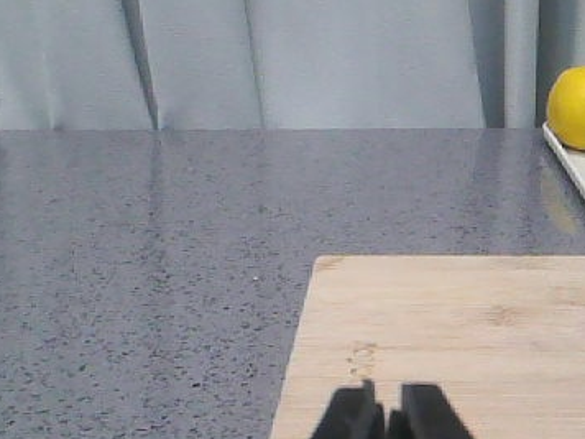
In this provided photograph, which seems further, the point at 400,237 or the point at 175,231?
the point at 175,231

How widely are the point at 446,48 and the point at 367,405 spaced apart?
589 mm

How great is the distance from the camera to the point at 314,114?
0.697m

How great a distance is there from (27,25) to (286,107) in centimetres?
21.4

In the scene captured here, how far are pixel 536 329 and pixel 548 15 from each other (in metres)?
0.448

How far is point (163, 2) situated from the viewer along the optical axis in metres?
0.663

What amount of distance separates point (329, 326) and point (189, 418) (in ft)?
0.205

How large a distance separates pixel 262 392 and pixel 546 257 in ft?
0.498

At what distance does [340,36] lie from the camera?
0.672 metres

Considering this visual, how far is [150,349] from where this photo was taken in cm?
33.7

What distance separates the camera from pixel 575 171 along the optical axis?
1.636ft

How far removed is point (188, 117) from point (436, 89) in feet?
0.693

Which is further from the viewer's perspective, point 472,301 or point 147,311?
point 147,311

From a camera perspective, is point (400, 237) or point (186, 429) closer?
point (186, 429)

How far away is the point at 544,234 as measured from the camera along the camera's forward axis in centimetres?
43.7

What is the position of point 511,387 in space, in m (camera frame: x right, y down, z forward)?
(0.073, 0.056, 0.263)

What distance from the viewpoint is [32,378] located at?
1.054 ft

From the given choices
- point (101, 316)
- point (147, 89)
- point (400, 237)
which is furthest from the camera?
point (147, 89)

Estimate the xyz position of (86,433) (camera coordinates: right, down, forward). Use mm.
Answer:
(-70, 73, 283)

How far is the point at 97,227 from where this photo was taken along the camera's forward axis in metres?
0.483

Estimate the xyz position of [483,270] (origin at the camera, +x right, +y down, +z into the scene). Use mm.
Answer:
(85, 23, 353)

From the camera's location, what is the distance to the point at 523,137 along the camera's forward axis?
648 mm

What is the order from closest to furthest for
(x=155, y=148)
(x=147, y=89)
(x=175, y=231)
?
(x=175, y=231) < (x=155, y=148) < (x=147, y=89)
